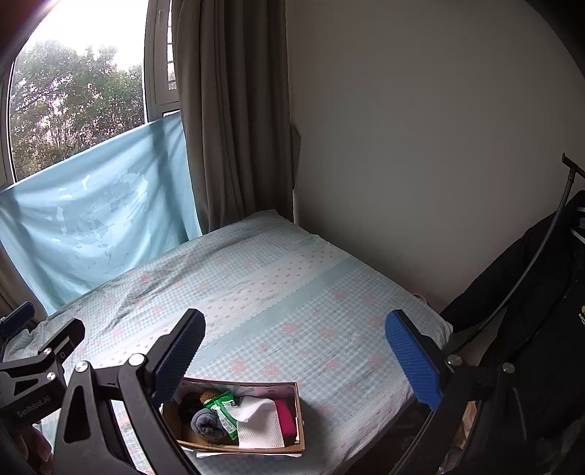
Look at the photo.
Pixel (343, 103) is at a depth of 764 millimetres.
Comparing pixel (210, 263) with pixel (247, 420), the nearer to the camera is pixel (247, 420).
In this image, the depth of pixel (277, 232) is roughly 1063 millimetres.
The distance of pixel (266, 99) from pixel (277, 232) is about 676 millimetres.
